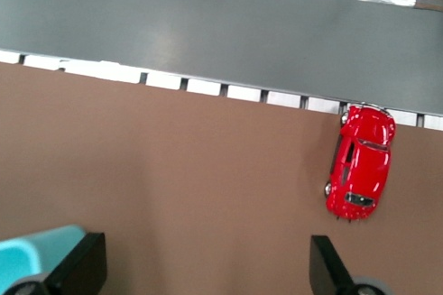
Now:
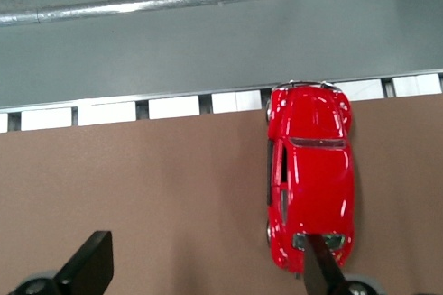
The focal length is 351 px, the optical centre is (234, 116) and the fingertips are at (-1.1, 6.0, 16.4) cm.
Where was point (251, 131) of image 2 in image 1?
[329, 126]
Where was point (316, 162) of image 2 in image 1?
[369, 156]
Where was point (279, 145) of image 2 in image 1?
[348, 140]
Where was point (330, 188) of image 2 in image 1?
[373, 173]
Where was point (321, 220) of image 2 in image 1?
[363, 189]
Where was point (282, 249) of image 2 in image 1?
[335, 201]
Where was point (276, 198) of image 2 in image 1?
[338, 170]
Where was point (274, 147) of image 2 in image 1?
[343, 140]
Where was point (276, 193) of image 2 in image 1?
[339, 167]
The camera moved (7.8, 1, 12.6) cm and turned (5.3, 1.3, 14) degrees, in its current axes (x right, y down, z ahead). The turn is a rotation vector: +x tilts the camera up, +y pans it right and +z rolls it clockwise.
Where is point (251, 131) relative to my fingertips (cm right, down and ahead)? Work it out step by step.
Same point in image 1: (329, 126)
Lens distortion: small
Without the rotation = (329, 126) rotated by (-5.3, -1.3, -14) degrees = (324, 136)
Shift in x = 324 - 251 = 73 px
Pixels from centre = 324 - 234 = 90 px
Depth = (focal length * move right - pixels from centre * move ahead) / shift = (351 * 7.8 - 90 * 12.6) / 73 = (2737.8 - 1134) / 73 = 1603.8 / 73 = 22.0 cm
Right of the camera = (x - centre x) * depth / focal length = (251 - 234) * 22.0 / 351 = 1.1 cm
Down from the camera = (y - centre y) * depth / focal length = (131 - 116) * 22.0 / 351 = 0.9 cm
From the fingertips = (right, down, depth) - fingertips = (1.1, 0.9, 22.0) - (-1.1, 6.0, 16.4) = (2.2, -5.1, 5.6) cm
Between the fingers? no
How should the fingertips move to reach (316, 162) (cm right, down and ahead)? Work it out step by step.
Same point in image 1: (369, 156)
Lens distortion: small
Without the rotation = (369, 156) rotated by (-5.3, -1.3, -14) degrees = (371, 155)
Shift in x = 371 - 316 = 55 px
Pixels from centre = 371 - 234 = 137 px
Depth = (focal length * move right - pixels from centre * move ahead) / shift = (351 * 7.8 - 137 * 12.6) / 55 = (2737.8 - 1726.2) / 55 = 1011.6 / 55 = 18.4 cm
Right of the camera = (x - centre x) * depth / focal length = (316 - 234) * 18.4 / 351 = 4.3 cm
Down from the camera = (y - centre y) * depth / focal length = (162 - 116) * 18.4 / 351 = 2.4 cm
From the fingertips = (right, down, depth) - fingertips = (4.3, 2.4, 18.4) - (-1.1, 6.0, 16.4) = (5.4, -3.6, 2.0) cm
Between the fingers? no
